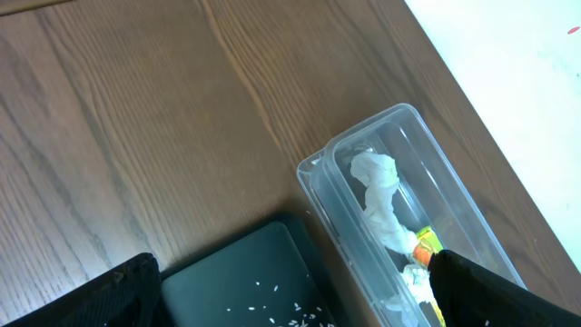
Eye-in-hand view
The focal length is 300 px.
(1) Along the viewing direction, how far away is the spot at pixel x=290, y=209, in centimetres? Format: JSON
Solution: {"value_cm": 38.3}
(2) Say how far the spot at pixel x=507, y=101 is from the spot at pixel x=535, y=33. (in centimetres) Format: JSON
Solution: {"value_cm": 10.4}
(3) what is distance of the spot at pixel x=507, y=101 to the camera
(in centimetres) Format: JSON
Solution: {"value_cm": 46.7}
